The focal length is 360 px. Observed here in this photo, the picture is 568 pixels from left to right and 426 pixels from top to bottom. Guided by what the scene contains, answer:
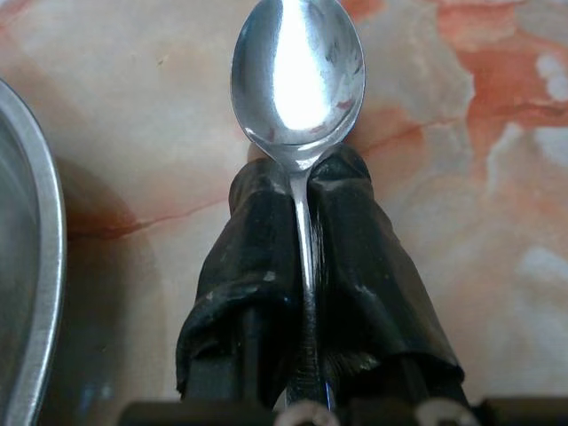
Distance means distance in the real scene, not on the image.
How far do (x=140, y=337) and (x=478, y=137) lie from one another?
0.122 meters

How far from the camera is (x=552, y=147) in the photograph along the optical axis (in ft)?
0.389

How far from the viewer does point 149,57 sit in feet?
0.507

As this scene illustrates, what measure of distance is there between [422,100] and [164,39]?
0.112 m

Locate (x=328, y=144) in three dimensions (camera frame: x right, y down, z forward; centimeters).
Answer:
(1.4, -1.9, 10.7)

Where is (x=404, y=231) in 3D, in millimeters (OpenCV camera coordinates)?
(36, 7, 106)

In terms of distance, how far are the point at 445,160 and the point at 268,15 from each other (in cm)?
7.2

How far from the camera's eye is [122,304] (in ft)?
0.338

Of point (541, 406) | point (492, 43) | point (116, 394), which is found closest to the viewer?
point (541, 406)

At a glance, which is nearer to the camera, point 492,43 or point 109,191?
point 109,191

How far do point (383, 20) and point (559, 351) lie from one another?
0.133 meters

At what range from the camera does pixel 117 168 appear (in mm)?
126

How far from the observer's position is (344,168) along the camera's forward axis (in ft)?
0.305

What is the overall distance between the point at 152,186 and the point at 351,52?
0.077 m

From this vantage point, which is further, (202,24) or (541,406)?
(202,24)

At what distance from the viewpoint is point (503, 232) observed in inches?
4.13

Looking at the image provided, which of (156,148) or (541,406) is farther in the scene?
(156,148)

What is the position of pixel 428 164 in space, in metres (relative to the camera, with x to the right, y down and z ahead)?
(0.048, -0.014, 0.117)

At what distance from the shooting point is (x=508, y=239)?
10.4 cm

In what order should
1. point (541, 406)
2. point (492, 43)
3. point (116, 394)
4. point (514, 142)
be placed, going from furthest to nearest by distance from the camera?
point (492, 43) > point (514, 142) > point (116, 394) > point (541, 406)

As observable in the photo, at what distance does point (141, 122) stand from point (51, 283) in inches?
3.07

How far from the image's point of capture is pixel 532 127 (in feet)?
0.403

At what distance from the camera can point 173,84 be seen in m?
0.145
